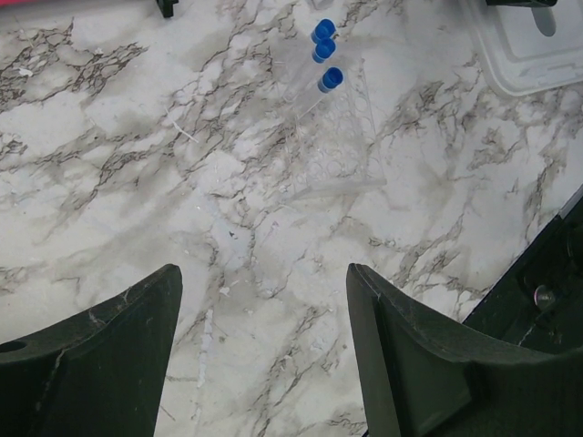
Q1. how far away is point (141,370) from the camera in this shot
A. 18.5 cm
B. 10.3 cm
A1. B

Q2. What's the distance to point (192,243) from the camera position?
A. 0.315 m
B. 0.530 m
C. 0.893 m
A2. A

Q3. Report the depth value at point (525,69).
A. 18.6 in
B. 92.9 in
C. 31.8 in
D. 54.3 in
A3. A

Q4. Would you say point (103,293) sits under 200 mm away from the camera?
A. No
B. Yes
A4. A

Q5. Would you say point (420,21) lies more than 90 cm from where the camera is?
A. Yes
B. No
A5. B

